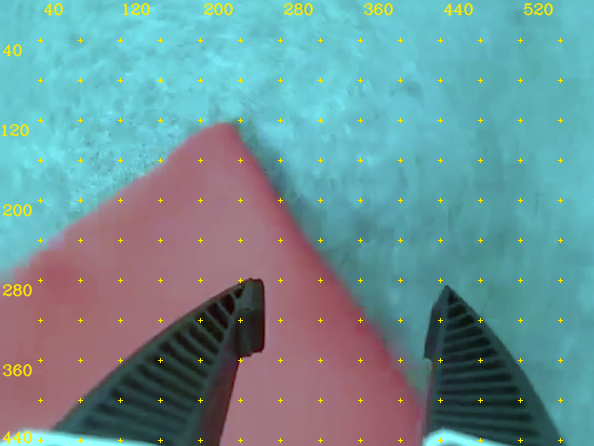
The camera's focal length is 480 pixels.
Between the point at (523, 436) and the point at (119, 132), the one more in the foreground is the point at (523, 436).
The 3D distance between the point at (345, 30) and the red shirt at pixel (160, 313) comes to 14.1 centimetres.
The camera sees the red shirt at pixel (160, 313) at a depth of 19.0 centimetres.
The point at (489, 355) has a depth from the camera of 10.1 centimetres.
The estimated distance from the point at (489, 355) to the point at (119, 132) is 16.0 centimetres.
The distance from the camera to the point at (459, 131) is 20.5 centimetres.
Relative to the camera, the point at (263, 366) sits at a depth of 19.0 centimetres.
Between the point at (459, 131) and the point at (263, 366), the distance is 12.7 centimetres.
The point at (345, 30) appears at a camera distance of 20.7 centimetres.
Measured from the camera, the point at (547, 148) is 20.7 centimetres away.
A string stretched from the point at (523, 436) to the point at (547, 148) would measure 16.0 centimetres.
